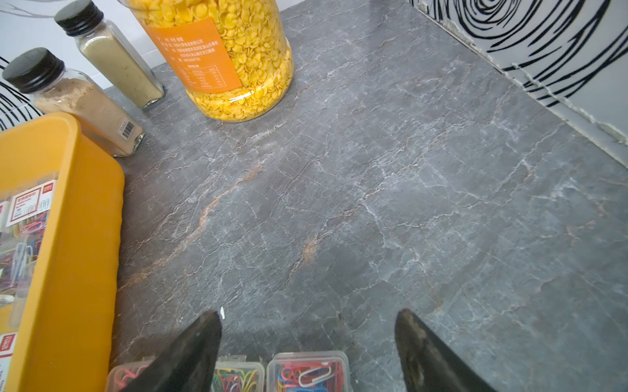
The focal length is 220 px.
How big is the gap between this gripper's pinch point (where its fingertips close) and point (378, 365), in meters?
0.09

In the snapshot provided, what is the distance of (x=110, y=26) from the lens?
25.1 cm

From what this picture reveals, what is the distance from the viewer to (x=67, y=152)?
185mm

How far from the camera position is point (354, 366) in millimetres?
150

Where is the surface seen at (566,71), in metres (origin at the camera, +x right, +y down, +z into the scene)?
(0.276, -0.123, 0.233)

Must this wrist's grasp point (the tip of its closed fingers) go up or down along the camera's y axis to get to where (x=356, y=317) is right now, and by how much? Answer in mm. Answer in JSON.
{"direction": "down", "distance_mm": 33}

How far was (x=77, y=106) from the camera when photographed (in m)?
0.22

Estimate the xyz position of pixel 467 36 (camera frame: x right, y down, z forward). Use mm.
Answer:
(232, -215, 316)

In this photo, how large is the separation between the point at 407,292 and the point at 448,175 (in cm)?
10.3

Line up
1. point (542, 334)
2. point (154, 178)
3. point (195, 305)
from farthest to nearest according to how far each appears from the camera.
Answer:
1. point (154, 178)
2. point (195, 305)
3. point (542, 334)

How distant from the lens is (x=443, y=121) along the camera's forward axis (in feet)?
0.72

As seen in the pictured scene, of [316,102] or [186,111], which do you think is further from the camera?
[186,111]

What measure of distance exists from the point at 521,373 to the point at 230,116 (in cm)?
31.3

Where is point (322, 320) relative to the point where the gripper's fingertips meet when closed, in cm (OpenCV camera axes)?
(1.1, 3.7, 7.0)

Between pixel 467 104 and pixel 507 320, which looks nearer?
pixel 507 320

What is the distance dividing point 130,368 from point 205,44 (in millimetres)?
239

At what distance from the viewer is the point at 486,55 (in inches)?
11.91

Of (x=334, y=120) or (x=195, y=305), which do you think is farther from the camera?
(x=334, y=120)

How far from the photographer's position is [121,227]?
0.765 feet

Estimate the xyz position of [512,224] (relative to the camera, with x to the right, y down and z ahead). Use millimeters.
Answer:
(159, 21, 170)

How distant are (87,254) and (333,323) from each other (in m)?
0.20

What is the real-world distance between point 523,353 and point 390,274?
0.282 feet

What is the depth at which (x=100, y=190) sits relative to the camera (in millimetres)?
207

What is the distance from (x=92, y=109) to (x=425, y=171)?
341mm

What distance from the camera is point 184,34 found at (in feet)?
0.59

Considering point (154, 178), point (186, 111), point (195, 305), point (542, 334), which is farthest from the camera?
point (186, 111)

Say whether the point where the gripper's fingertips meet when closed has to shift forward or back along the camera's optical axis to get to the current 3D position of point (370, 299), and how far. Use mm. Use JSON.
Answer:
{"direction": "forward", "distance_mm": 70}
